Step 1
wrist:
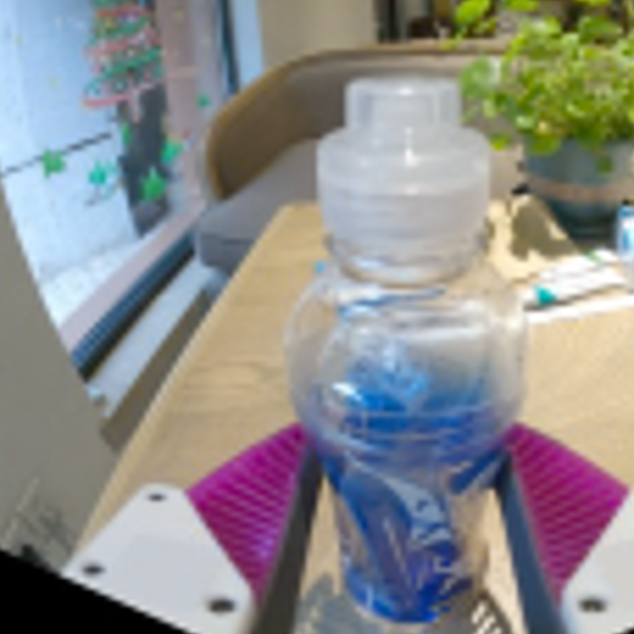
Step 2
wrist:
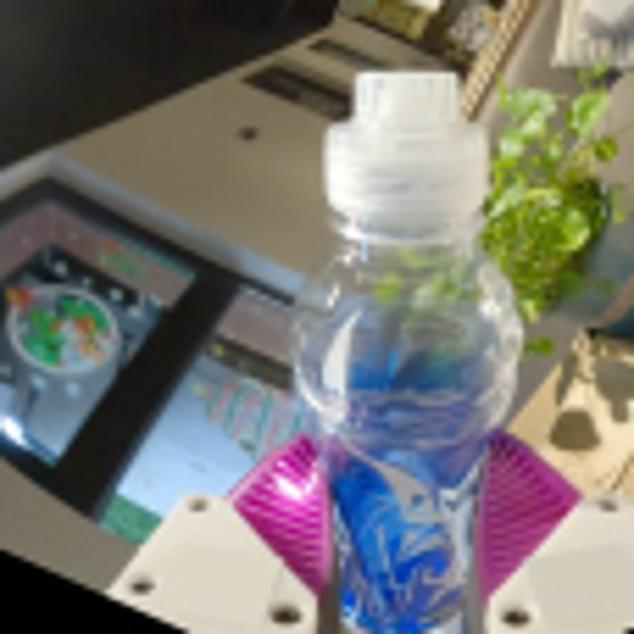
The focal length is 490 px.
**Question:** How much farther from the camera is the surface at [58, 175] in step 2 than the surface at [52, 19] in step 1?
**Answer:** 1103 mm

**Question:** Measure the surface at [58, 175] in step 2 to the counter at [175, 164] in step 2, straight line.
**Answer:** ~599 mm

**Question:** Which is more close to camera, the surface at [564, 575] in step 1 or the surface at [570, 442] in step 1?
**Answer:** the surface at [564, 575] in step 1

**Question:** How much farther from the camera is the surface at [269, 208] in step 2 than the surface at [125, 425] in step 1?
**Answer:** 1242 mm

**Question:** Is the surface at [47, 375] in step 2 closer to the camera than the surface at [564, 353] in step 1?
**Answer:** no

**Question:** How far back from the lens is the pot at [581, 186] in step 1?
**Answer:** ~456 mm

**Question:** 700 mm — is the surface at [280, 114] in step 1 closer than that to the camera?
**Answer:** no

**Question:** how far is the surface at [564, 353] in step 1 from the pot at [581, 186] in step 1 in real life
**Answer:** ~220 mm

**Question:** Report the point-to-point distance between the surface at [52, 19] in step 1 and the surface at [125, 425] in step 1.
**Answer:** ~901 mm

